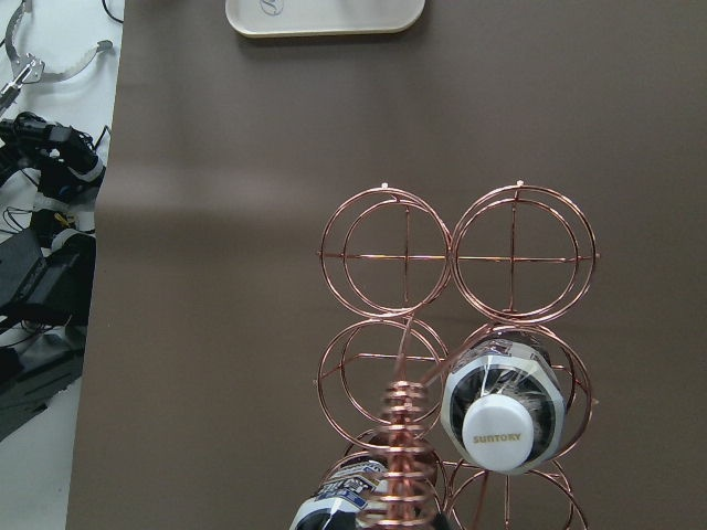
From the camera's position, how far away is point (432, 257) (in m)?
0.526

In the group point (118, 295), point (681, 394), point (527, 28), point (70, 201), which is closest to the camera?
point (681, 394)

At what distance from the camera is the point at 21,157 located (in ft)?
2.089

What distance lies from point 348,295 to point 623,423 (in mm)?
294

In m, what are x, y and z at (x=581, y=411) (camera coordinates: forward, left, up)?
(0.498, -0.221, -0.139)

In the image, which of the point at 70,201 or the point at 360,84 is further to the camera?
the point at 70,201

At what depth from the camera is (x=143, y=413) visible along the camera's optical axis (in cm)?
56.8

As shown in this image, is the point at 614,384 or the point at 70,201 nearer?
the point at 614,384

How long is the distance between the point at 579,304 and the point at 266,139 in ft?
1.208

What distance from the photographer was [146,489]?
1.842ft

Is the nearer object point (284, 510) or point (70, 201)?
point (284, 510)

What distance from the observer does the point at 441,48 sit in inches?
21.34

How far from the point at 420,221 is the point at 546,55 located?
8.33 inches

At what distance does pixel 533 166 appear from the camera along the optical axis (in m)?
0.520

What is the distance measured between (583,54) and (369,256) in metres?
0.298

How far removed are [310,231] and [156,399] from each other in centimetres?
25.2

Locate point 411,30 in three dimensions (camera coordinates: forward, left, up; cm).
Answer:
(54.8, -6.1, 25.4)

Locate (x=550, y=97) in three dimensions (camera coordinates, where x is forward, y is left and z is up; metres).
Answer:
(0.521, -0.199, 0.173)

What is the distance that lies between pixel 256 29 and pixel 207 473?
490mm

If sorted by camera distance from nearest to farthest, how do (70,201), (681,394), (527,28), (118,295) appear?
(681,394), (527,28), (118,295), (70,201)

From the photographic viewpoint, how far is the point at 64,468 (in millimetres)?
685

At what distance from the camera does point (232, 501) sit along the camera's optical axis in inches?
21.48

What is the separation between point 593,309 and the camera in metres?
0.502
